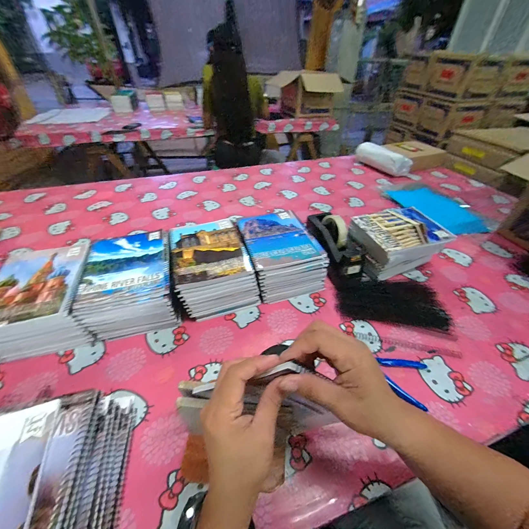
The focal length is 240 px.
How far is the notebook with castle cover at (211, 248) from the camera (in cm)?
53.2
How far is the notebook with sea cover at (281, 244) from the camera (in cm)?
57.0
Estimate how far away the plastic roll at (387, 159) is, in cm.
117.6
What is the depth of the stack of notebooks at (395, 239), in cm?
62.4
